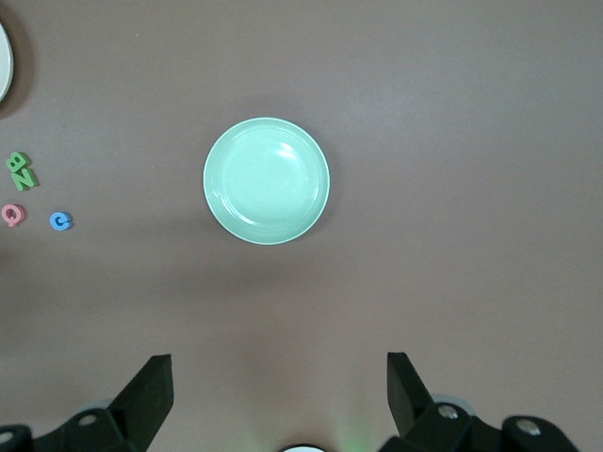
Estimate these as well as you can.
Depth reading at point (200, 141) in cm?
Roughly 58.6 cm.

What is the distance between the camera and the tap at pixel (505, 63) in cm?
No tap visible.

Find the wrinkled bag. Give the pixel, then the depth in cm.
No wrinkled bag in view.

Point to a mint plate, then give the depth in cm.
(266, 182), 59.0 cm

